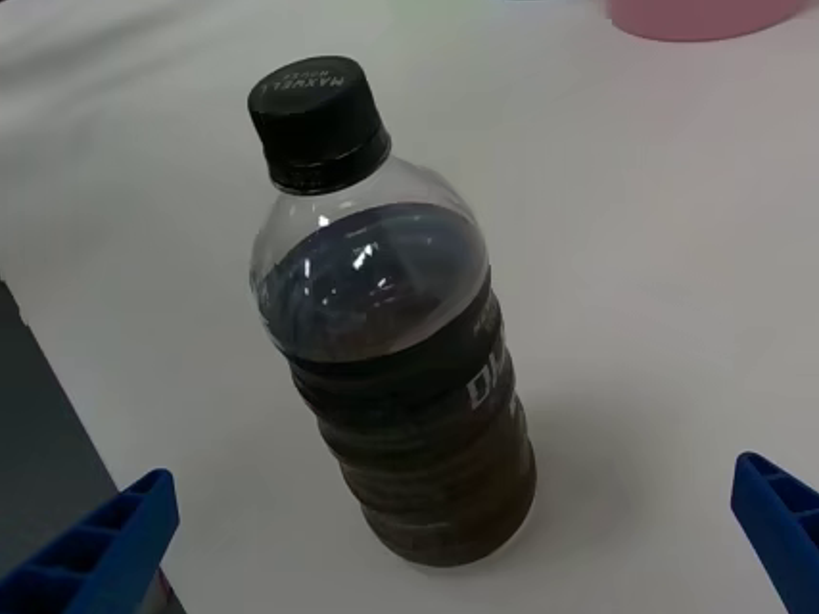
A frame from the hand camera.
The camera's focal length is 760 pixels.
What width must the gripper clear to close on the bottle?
About 2.4 inches.
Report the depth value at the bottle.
About 7.7 inches.
